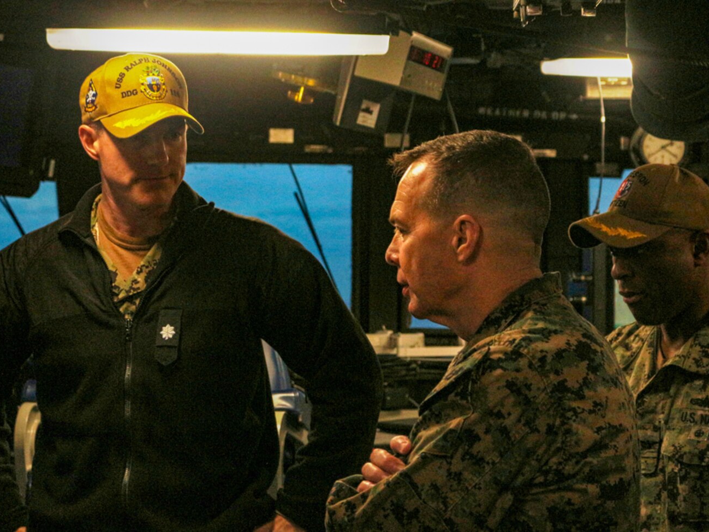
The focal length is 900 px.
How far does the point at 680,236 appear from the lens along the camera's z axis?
1908 millimetres

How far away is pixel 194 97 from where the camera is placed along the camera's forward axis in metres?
5.33

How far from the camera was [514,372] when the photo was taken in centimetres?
118

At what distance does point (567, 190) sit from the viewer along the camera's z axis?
5739 millimetres

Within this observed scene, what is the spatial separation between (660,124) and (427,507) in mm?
1948

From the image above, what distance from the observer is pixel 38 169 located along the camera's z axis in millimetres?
4256

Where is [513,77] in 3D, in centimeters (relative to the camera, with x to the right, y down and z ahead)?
(100, -119, 567)

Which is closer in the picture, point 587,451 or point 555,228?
point 587,451

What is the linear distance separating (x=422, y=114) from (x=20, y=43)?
7.60ft

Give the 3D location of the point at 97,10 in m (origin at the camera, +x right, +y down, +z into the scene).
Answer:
(-0.89, -0.89, 3.15)

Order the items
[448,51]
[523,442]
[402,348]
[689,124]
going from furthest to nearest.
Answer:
[402,348] → [448,51] → [689,124] → [523,442]

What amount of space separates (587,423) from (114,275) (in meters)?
1.19

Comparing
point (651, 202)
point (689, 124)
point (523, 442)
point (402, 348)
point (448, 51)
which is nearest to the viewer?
point (523, 442)

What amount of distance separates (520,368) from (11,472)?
1399 millimetres

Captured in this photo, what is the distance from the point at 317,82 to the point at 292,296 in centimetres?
278

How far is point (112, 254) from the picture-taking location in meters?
2.05

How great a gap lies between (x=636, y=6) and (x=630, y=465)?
1.57 metres

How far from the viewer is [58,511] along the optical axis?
74.2 inches

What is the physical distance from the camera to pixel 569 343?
1213 millimetres

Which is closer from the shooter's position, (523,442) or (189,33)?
(523,442)

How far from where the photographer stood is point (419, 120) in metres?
5.50

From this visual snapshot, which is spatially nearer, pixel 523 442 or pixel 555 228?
pixel 523 442

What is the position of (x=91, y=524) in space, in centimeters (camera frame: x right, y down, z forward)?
(-54, 53, 185)
